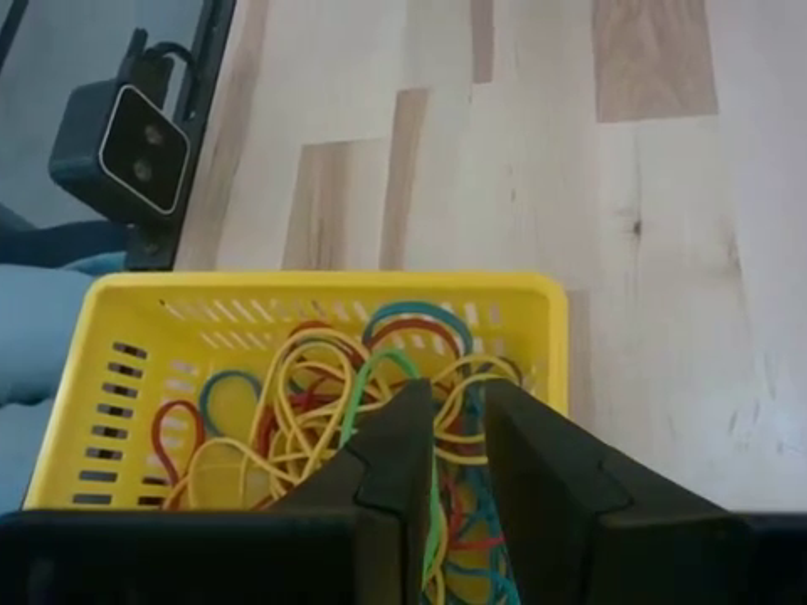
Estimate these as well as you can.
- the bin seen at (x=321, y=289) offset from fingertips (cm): left 3.6, then up 0.3, then forward 5.8
